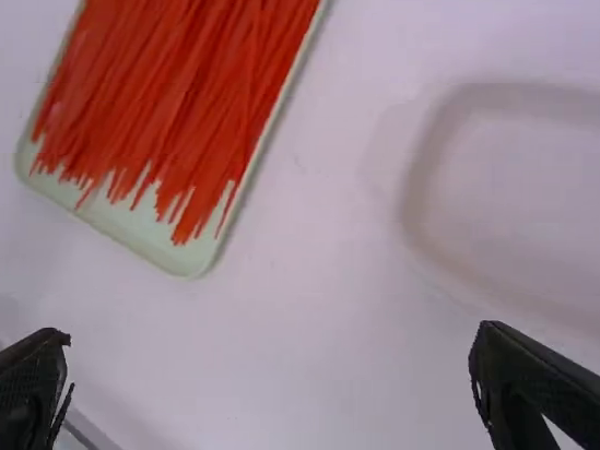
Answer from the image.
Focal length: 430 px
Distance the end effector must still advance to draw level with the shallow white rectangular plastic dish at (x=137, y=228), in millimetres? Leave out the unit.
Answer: 266
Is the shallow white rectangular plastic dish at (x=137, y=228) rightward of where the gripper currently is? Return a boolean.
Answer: false
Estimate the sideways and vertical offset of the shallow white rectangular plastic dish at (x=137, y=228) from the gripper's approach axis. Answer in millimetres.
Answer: 121 to the left, 127 down
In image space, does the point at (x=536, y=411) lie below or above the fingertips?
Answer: below
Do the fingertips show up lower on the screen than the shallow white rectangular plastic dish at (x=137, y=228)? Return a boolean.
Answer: true
